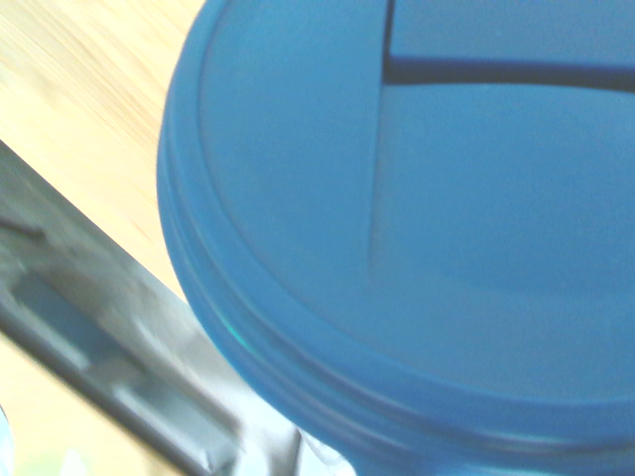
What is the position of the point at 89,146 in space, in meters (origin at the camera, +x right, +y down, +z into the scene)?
(-0.149, -0.056, 0.393)

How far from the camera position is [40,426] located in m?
0.527

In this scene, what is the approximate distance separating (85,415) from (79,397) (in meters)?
0.017

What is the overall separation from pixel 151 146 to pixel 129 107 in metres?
0.029

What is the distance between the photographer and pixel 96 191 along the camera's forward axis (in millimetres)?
392

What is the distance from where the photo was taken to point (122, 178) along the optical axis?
394 millimetres

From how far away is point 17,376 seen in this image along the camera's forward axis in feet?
1.727

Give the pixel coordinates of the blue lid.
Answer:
[417,217]

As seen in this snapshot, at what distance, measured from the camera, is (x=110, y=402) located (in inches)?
21.87

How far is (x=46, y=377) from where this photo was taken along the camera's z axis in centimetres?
53.4

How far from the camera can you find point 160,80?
1.310ft

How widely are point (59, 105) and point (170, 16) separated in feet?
0.305

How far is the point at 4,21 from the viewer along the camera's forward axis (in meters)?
0.392

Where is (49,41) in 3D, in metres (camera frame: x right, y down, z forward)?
(-0.175, -0.125, 0.395)

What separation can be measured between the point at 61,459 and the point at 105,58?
346 mm
